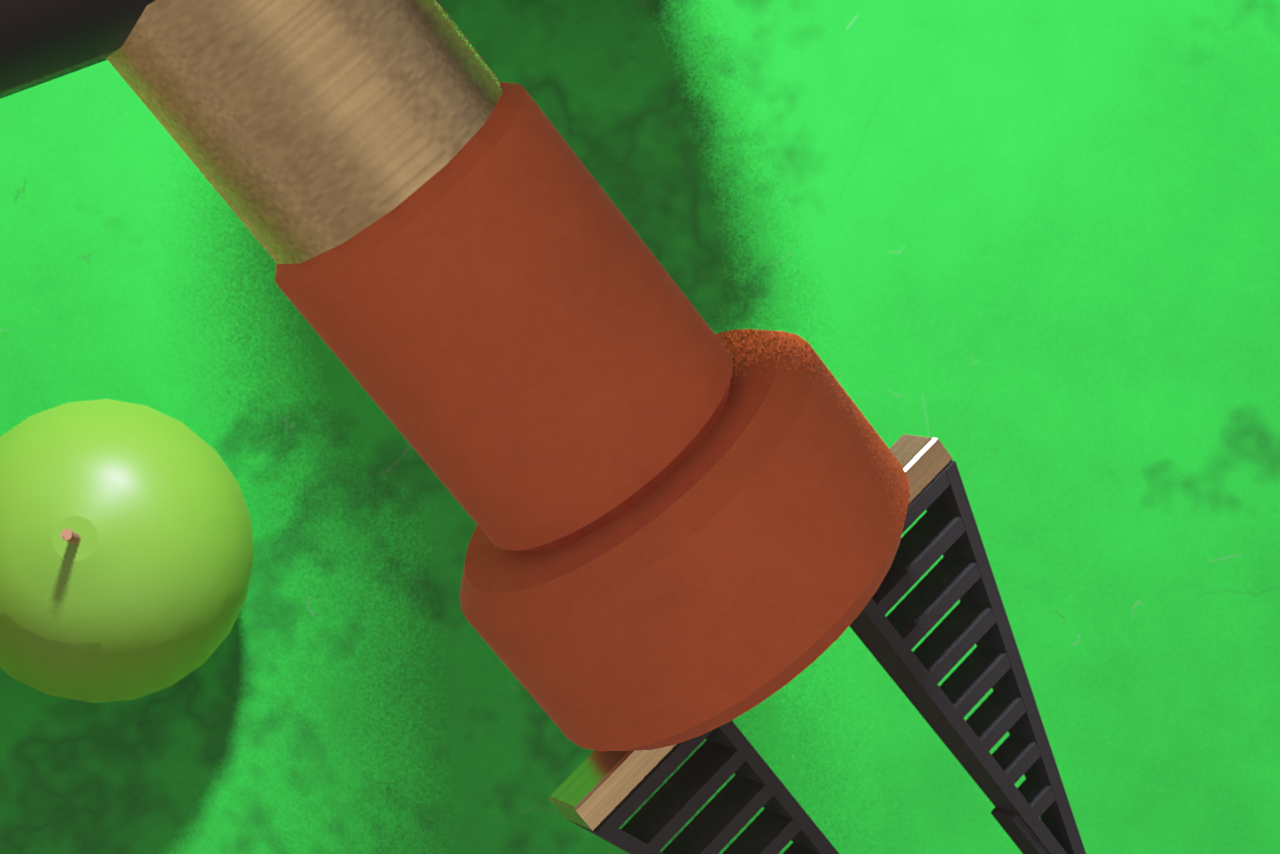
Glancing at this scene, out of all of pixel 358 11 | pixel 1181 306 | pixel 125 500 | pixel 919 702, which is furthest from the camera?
pixel 1181 306

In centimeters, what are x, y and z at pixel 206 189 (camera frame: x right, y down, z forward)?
(-10.6, -5.8, 72.0)

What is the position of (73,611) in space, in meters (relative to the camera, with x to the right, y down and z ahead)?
(-0.125, 0.041, 0.645)

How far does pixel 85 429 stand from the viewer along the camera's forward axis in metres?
0.66

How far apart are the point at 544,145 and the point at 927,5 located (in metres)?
0.26

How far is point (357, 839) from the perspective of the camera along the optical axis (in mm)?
700

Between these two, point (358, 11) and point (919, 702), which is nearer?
point (358, 11)

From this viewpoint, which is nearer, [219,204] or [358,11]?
[358,11]

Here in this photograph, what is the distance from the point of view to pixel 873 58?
2.379ft

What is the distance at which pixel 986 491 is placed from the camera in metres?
0.71

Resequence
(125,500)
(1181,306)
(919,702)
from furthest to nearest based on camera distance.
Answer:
(1181,306) → (125,500) → (919,702)

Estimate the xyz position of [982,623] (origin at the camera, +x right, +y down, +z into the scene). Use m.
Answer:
(0.065, 0.037, 0.554)

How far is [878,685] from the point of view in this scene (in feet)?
2.31

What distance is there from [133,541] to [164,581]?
0.01 metres

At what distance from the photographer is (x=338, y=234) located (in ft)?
1.58

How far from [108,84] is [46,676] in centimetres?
15.5

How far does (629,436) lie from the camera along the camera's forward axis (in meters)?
0.50

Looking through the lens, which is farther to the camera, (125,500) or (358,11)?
(125,500)

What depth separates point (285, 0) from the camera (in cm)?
46.8

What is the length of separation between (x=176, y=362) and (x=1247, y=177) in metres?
0.27

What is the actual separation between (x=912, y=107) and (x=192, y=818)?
0.25 m

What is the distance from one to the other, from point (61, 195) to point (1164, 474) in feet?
0.91

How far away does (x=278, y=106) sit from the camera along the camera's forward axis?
1.550ft
